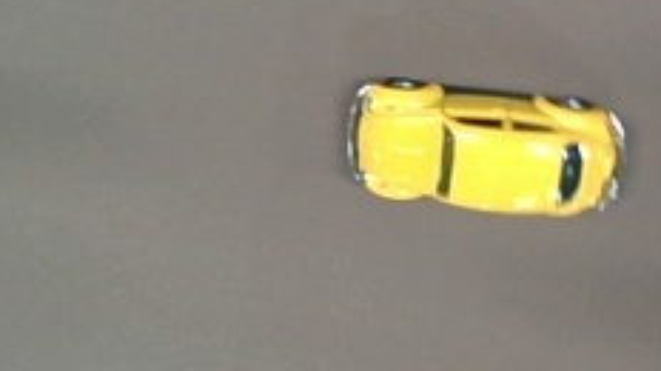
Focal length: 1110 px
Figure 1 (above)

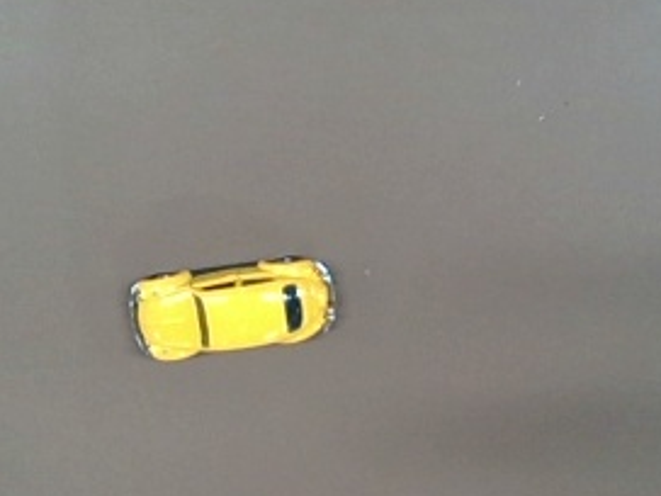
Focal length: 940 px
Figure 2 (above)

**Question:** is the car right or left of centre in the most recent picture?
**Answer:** left

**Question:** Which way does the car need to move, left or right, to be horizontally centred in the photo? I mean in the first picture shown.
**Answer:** left

